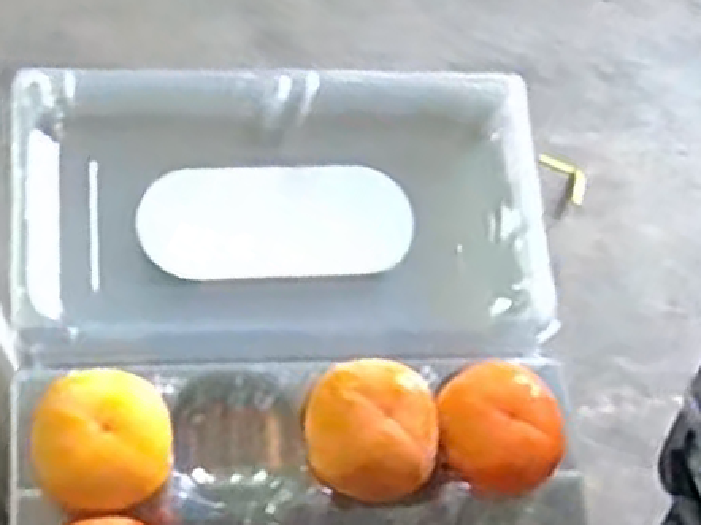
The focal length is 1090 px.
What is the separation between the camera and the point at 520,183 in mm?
576

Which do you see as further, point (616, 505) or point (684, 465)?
point (616, 505)

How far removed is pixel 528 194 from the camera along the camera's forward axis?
572 mm

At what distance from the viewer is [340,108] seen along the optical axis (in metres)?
0.58

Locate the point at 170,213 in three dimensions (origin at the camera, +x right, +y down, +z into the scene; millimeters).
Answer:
(-91, -25, 544)

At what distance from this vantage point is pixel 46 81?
1.749ft

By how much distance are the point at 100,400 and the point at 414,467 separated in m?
0.14

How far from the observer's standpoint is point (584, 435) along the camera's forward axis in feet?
3.85

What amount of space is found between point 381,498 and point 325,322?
0.10 meters

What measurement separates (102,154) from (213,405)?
14.8 centimetres

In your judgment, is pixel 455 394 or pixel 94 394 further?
pixel 455 394

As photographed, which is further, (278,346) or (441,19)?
(441,19)

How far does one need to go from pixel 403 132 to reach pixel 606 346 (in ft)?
2.34

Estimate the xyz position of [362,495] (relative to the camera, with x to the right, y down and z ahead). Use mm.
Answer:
(5, 101, 470)

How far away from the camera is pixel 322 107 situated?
1.908 ft

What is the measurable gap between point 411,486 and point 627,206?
1.06 meters

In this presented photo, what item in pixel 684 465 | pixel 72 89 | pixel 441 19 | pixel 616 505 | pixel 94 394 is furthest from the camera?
pixel 441 19

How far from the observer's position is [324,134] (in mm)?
597

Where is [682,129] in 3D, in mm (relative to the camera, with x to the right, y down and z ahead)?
(460, -183, 1591)

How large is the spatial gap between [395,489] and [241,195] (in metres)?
0.17

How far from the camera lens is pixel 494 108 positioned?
58.8 centimetres

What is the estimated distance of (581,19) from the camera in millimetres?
1788

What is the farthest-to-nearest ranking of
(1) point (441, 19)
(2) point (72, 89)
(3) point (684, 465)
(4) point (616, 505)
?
(1) point (441, 19)
(4) point (616, 505)
(3) point (684, 465)
(2) point (72, 89)
